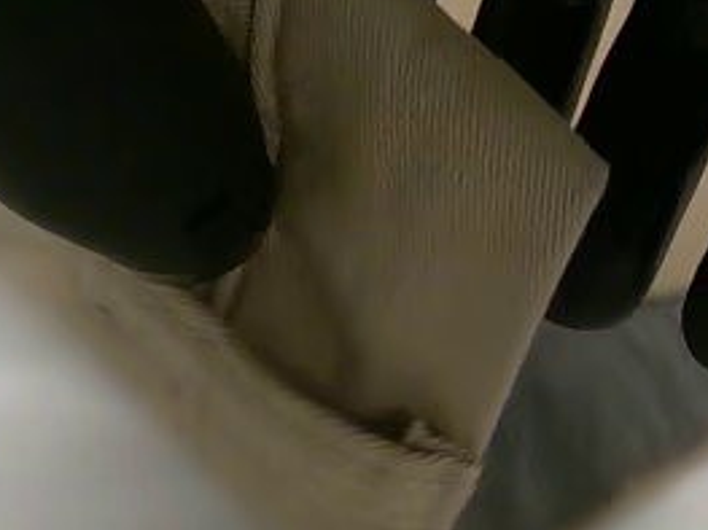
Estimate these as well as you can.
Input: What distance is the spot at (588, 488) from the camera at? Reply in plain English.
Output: The spot at (588, 488) lies at roughly 19.9 centimeters from the camera.
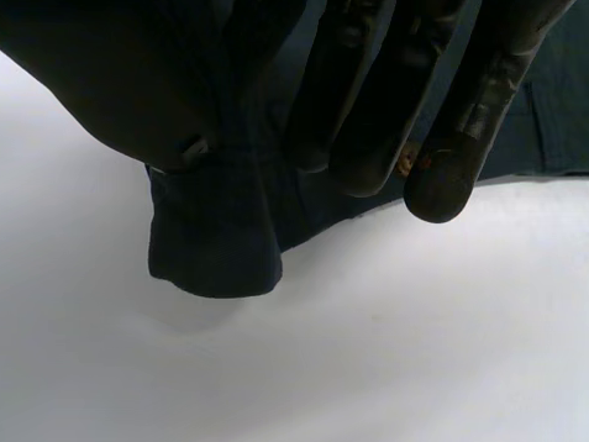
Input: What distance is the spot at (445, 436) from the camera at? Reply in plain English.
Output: The spot at (445, 436) lies at roughly 22.8 centimeters from the camera.
